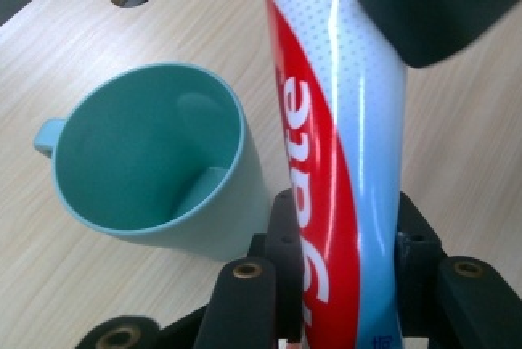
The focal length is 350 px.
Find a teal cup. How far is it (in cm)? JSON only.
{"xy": [150, 148], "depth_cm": 20.7}
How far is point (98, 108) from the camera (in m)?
0.170
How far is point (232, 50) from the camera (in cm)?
30.5
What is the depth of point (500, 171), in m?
0.242
